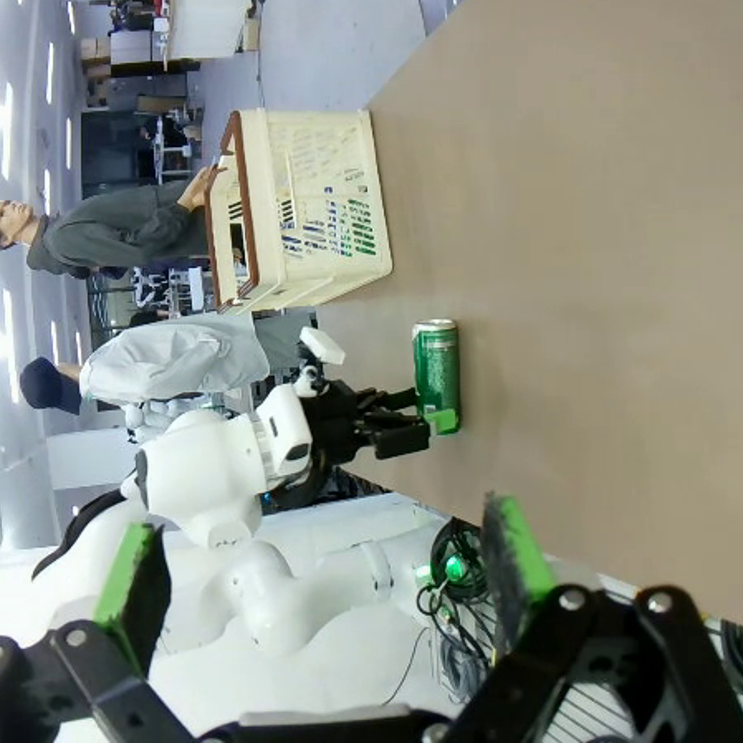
What does the green can near (x=436, y=338) measure across? roughly 2.0 inches
I need the length of the green can near (x=436, y=338). roughly 5.2 inches
How far off is the basket near (x=292, y=189) from whoever took this picture? roughly 31.1 inches
How far into the scene is the green can near (x=436, y=338), counting from the camera? roughly 26.1 inches
From the green can near (x=436, y=338), how far is the basket near (x=292, y=189)? roughly 11.6 inches
